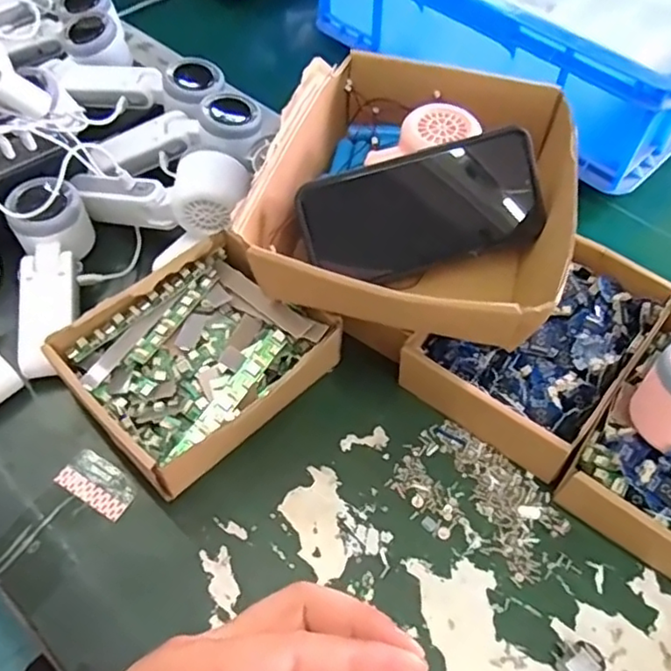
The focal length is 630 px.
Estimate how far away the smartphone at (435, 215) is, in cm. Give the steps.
Edges: (304, 243), (538, 181)
Actual size across the line of sight ≈ 17.2 cm
Apparent size = √((538 − 304)² + (243 − 181)²) = 242 px
Distance = focal length × actual size / apparent size = 630 × 17.2 / 242 = 44.8 cm
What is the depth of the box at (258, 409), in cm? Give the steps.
Edges: (144, 478), (340, 317)
Actual size across the line of sight ≈ 18.1 cm
Apparent size = √((340 − 144)² + (478 − 317)²) = 254 px
Distance = focal length × actual size / apparent size = 630 × 18.1 / 254 = 44.9 cm
